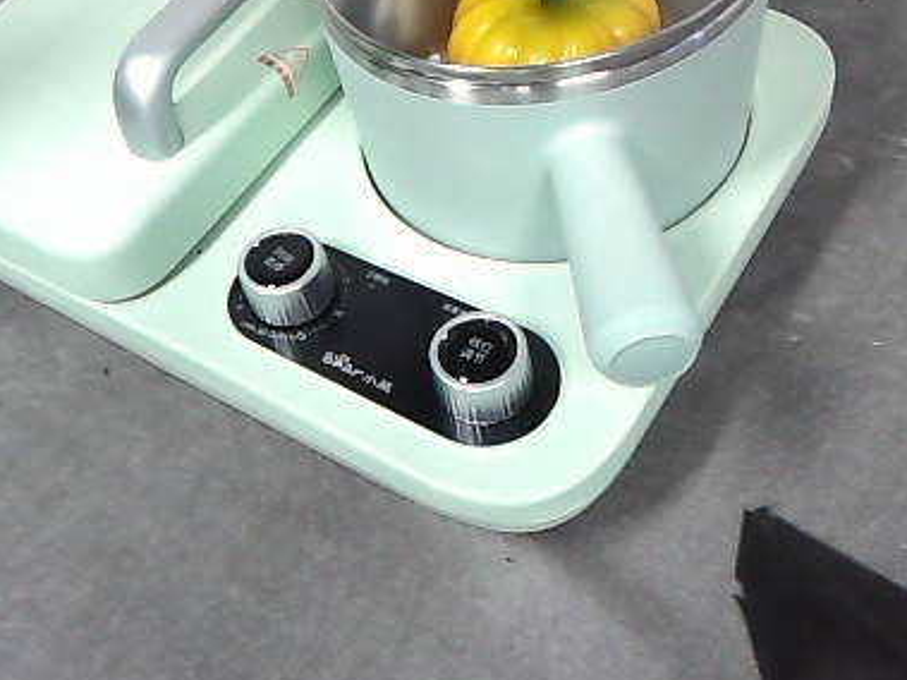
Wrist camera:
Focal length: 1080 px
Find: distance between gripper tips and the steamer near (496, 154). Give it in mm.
245mm.

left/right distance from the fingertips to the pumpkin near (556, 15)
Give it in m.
Right by 0.073m.

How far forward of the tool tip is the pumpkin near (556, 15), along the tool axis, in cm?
30.3cm.

